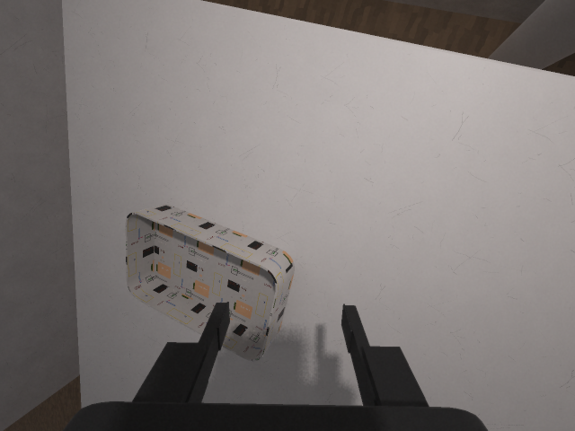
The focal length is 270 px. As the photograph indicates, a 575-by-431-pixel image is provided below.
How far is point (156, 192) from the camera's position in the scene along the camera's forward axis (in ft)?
1.134

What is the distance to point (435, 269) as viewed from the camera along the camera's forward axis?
0.235m

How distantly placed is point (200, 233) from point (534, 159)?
293 mm

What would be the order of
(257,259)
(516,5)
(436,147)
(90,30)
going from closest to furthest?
(436,147)
(257,259)
(90,30)
(516,5)

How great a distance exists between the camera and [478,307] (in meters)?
0.228

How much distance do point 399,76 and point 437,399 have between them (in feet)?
0.996

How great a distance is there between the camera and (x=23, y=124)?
531mm

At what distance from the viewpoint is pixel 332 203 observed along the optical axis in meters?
0.256

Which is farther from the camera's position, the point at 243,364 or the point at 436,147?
the point at 243,364

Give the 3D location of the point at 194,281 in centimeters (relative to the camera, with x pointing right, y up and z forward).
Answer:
(-12.1, -8.6, 35.7)

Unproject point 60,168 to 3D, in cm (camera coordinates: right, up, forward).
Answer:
(-50.5, 10.5, 61.7)

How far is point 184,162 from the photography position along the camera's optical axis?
31.5 centimetres

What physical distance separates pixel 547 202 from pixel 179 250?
36.9 cm

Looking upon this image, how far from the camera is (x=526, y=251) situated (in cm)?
20.4

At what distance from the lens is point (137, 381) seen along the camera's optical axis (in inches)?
19.17

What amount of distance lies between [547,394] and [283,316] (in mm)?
246

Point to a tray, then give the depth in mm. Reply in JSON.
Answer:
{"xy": [207, 276], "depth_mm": 344}
